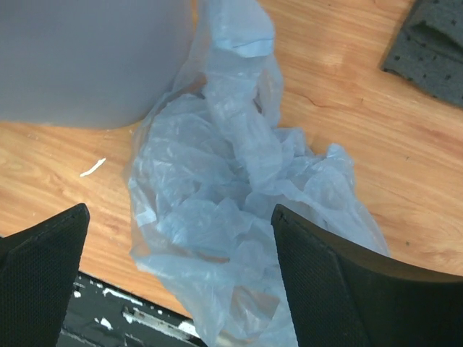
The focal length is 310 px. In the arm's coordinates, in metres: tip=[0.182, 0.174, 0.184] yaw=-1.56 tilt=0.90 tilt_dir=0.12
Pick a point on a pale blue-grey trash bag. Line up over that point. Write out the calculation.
Pale blue-grey trash bag: at (223, 165)
Going straight down, the gripper lands at: (198, 201)
Gap right in the image ≈ 0.017 m
Gap up in the image ≈ 0.027 m
Image right, in the arm's axes = (cos(yaw), sin(yaw)) = (cos(-1.56), sin(-1.56)) = (0.011, -1.000)
Image up, in the arm's axes = (-sin(yaw), cos(yaw)) = (1.000, 0.011)
Move = gap right × image right + gap up × image up = 0.017 × (0.011, -1.000) + 0.027 × (1.000, 0.011) = (0.027, -0.017) m
Goal = tip + move = (0.182, 0.174) + (0.027, -0.017) = (0.209, 0.157) m
Length of the move = √(0.027² + (-0.017)²) = 0.032 m
Lined up before the move (within 0.02 m)? 0.032 ≥ 0.02, so no
